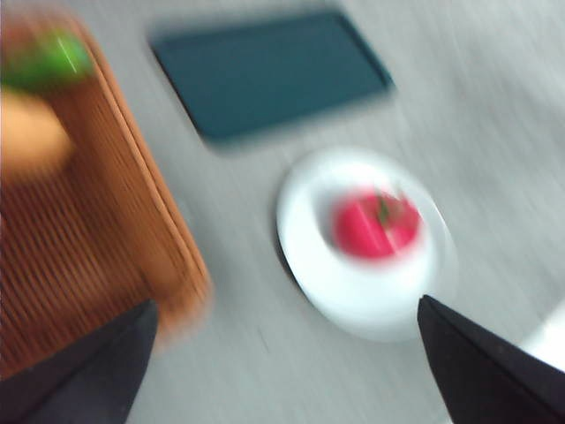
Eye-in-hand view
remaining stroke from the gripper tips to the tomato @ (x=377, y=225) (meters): 0.22
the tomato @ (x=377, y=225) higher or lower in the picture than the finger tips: higher
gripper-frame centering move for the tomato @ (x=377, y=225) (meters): right by 0.08 and down by 0.06
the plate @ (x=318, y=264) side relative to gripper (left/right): right
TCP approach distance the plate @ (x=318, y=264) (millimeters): 238
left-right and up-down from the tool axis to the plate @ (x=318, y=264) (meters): right by 0.03 and down by 0.11
